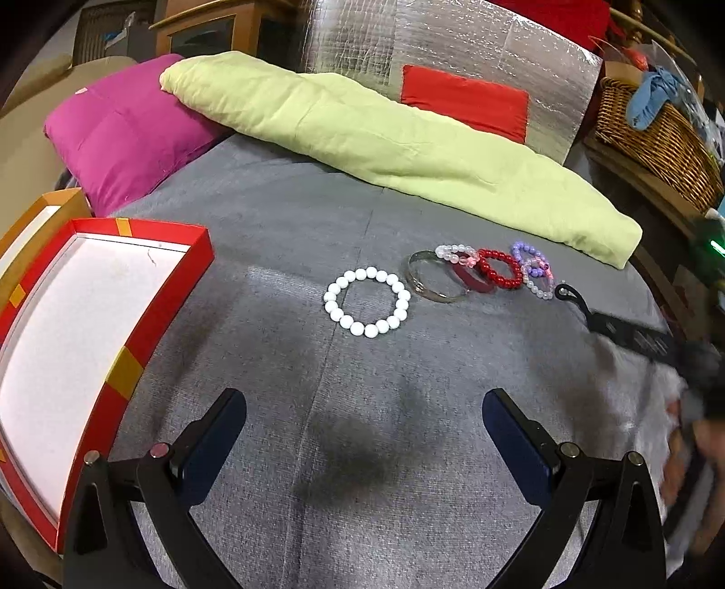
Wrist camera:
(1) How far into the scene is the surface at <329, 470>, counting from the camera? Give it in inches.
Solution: 5.0 inches
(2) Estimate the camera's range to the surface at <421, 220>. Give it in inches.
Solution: 12.0 inches
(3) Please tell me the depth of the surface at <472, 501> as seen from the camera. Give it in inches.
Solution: 4.7 inches
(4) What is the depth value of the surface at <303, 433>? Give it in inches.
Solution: 5.4 inches
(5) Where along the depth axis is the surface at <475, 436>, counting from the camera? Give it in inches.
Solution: 5.8 inches
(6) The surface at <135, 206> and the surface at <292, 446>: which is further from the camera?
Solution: the surface at <135, 206>
